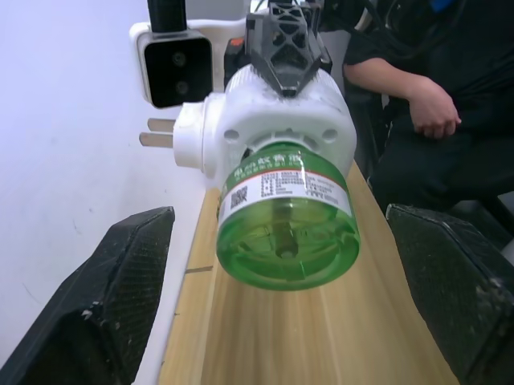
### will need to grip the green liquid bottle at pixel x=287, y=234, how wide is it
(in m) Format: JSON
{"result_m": 0.042}

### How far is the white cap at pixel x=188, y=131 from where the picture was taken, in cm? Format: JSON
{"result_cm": 12.2}

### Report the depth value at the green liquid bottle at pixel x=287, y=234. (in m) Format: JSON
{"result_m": 0.098}

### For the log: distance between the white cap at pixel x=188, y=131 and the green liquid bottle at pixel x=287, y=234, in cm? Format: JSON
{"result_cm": 5.6}

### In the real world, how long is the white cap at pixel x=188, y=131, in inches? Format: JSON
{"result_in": 1.0}

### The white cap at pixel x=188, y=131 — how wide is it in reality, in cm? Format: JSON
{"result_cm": 1.1}

